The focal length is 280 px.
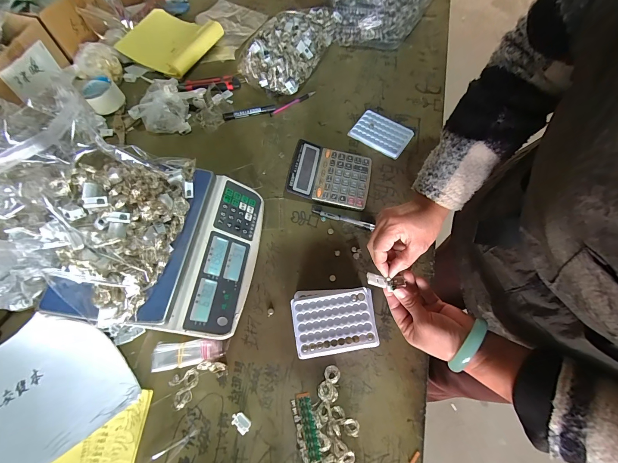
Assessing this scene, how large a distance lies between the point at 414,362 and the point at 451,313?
135 millimetres

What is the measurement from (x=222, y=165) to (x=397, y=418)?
0.577 meters

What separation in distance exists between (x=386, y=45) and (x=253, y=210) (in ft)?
1.999

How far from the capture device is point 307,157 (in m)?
0.591

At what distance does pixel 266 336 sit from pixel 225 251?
164mm

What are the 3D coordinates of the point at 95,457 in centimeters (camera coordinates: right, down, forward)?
(-31.9, 33.7, 41.1)

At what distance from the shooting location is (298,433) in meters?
0.418

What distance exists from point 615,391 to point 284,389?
1.285ft

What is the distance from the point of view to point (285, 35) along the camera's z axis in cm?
64.6

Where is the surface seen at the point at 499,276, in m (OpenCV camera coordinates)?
(0.244, 0.057, 0.353)

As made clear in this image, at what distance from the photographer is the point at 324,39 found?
706 millimetres

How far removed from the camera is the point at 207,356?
0.451m

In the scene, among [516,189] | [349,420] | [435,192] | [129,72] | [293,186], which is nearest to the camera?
[516,189]

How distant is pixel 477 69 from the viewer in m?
2.102

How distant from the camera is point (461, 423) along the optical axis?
104.1 cm

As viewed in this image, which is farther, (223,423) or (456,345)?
(223,423)

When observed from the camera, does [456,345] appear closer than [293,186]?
Yes

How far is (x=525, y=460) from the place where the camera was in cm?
96.7

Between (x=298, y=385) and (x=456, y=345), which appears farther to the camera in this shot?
(x=298, y=385)

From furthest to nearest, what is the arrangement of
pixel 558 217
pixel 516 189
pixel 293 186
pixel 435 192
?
1. pixel 293 186
2. pixel 435 192
3. pixel 516 189
4. pixel 558 217

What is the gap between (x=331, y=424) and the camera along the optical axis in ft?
1.356

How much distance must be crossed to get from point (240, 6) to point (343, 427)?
1.116 m

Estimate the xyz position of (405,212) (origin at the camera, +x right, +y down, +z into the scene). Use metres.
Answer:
(0.128, -0.025, 0.367)
